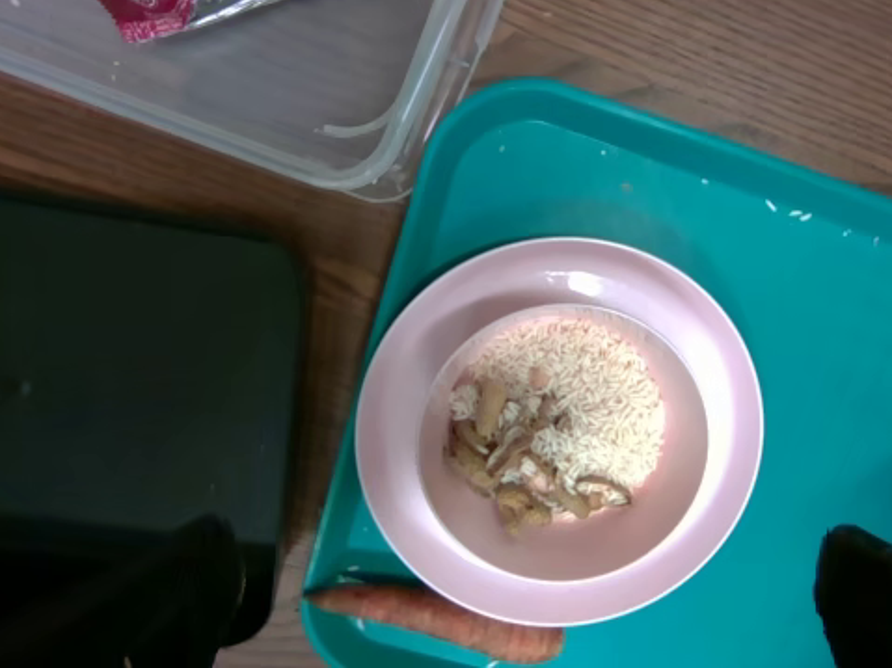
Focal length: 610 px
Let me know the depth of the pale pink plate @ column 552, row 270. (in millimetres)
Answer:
267 millimetres
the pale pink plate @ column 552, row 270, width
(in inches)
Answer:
7.3 inches
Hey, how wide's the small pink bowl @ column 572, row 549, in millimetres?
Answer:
128 millimetres
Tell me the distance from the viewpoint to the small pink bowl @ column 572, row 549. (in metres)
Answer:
0.274 metres
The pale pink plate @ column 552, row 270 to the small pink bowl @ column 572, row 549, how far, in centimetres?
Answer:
12.6 centimetres
